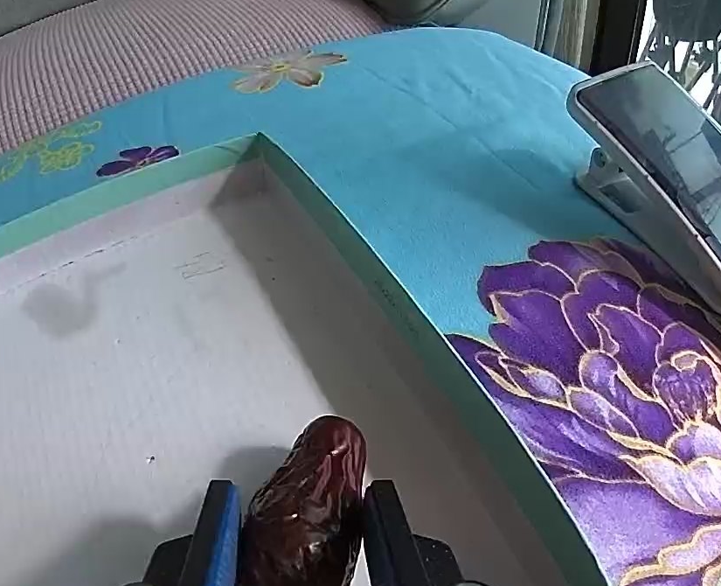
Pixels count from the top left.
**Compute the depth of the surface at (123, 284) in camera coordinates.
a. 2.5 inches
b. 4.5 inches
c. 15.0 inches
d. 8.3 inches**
d

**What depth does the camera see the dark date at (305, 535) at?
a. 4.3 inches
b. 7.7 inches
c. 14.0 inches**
a

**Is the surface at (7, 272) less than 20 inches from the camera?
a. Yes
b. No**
a

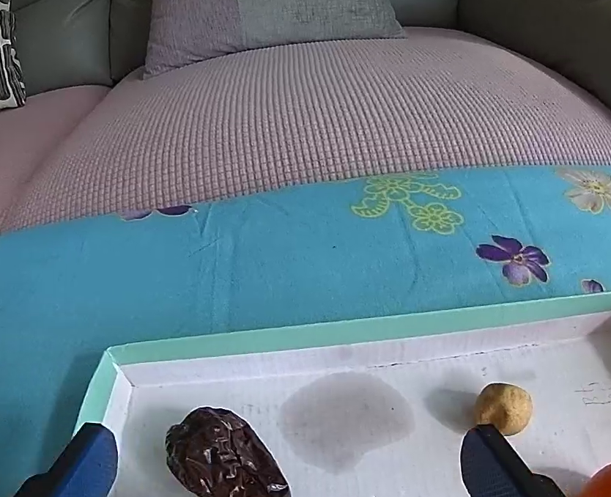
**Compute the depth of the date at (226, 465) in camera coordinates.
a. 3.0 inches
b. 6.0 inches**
b

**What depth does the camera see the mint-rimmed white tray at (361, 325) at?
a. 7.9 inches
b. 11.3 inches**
a

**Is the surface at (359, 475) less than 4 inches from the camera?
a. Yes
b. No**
b

